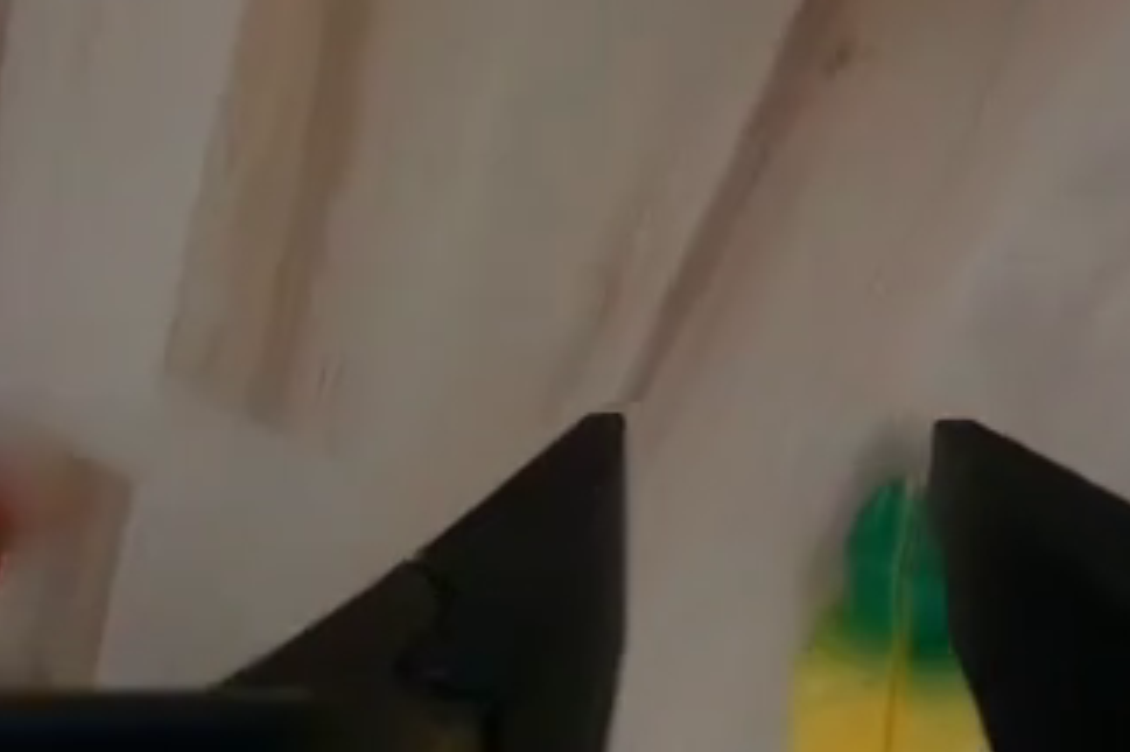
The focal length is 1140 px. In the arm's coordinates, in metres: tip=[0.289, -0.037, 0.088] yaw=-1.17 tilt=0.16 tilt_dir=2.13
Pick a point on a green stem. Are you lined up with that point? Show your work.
Green stem: at (893, 575)
Going straight down, the gripper lands at: (823, 187)
Error right in the image ≈ 0.016 m
Error up in the image ≈ -0.069 m
Image right, in the arm's axes = (cos(yaw), sin(yaw)) = (cos(-1.17), sin(-1.17)) = (0.390, -0.921)
Image up, in the arm's axes = (-sin(yaw), cos(yaw)) = (0.921, 0.390)
Move = error right * image right + error up * image up = 0.016 * (0.390, -0.921) + (-0.069) * (0.921, 0.390) = (-0.057, -0.042) m
Target = tip + move = (0.289, -0.037) + (-0.057, -0.042) = (0.232, -0.079) m
Length of the move = sqrt((-0.057)^2 + (-0.042)^2) = 0.071 m
Lined up (within 0.02 m)? 0.071 >= 0.02, so no
